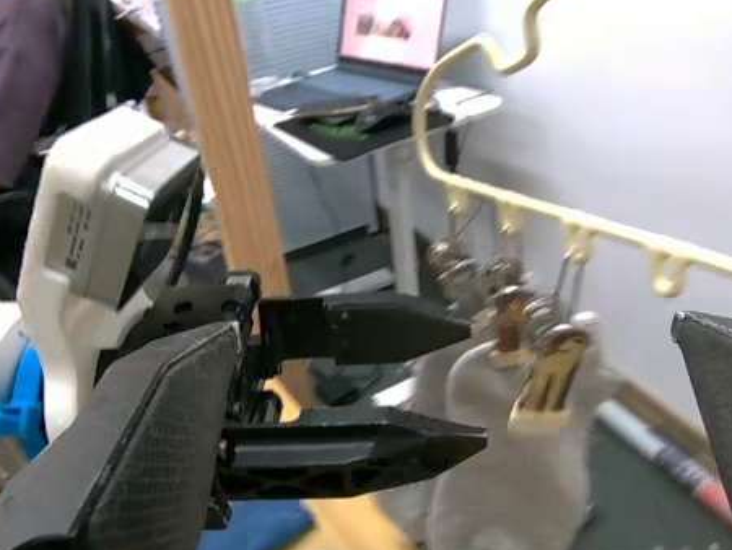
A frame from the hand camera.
Estimate depth: the point at (x=2, y=461). Use cm. Format: JSON
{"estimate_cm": 20.4}

How far is the laptop seen at (x=389, y=21) from where the picture was taken (cm)? Format: JSON
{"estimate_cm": 143.5}

Work out how far the point at (x=196, y=445) is from the laptop seen at (x=389, y=21). Use cm. Format: JSON
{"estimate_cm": 147.8}

Between the point at (x=311, y=430) and the point at (x=192, y=467), which is further from where the shot was taken? Format: JSON
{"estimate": "point at (x=311, y=430)"}

Between the point at (x=311, y=430) and the point at (x=116, y=384), what's the distance (cm)? Format: JSON
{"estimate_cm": 8.8}

What is the distance between the camera and the point at (x=196, y=445) (cm)? Format: JSON
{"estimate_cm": 8.6}

